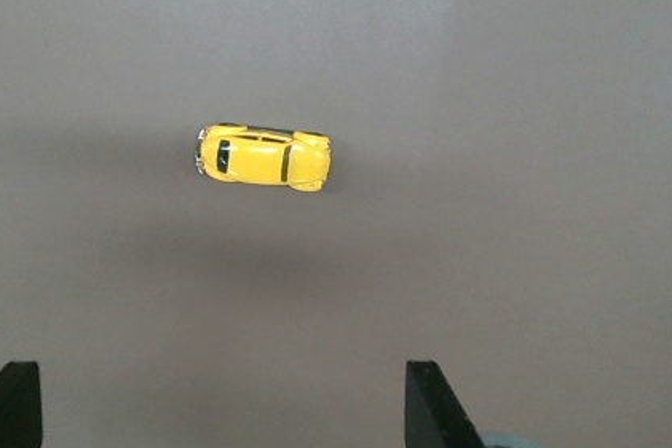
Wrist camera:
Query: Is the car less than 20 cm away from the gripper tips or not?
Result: No
